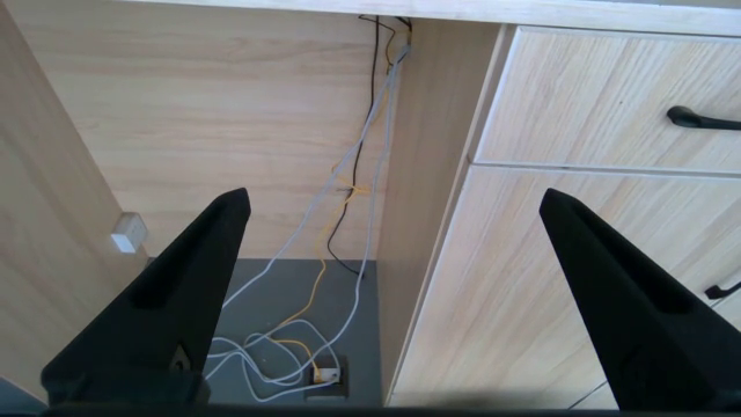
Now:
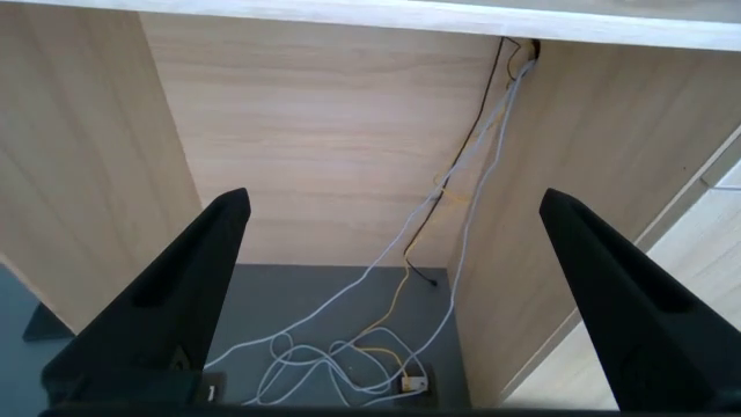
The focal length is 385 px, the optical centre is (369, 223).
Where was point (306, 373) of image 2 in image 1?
[217, 365]
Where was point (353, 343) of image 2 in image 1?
[270, 335]
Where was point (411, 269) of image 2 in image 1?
[335, 261]
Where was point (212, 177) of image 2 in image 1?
[118, 170]
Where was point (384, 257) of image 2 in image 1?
[311, 250]
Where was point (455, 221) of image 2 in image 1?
[373, 213]
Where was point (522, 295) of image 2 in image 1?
[401, 285]
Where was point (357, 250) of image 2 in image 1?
[282, 242]
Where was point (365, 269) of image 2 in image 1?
[293, 261]
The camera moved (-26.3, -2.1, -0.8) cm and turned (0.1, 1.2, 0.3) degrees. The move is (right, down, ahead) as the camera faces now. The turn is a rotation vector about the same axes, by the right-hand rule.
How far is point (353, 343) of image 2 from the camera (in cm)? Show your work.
Match in image 1: (270, 335)
Lens distortion: small
Corrected for the turn = (270, 335) rotated by (-0.1, -1.2, -0.3) degrees = (262, 337)
Parallax in x = 262 − 353 = -91 px
Pixels from centre = 262 − 369 = -107 px
Depth = (focal length × move right − pixels from centre × move ahead) ÷ parallax = (385 × (-26.3) − (-107) × (-0.8)) ÷ (-91) = (-10125.5 − 85.6) ÷ (-91) = -10211.1 ÷ (-91) = 112.2 cm
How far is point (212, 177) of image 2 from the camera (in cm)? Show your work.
Match in image 1: (118, 170)
Lens distortion: small
Corrected for the turn = (118, 170) rotated by (-0.1, -1.2, -0.3) degrees = (106, 171)
Parallax in x = 106 − 212 = -106 px
Pixels from centre = 106 − 369 = -263 px
Depth = (focal length × move right − pixels from centre × move ahead) ÷ parallax = (385 × (-26.3) − (-263) × (-0.8)) ÷ (-106) = (-10125.5 − 210.4) ÷ (-106) = -10335.9 ÷ (-106) = 97.5 cm
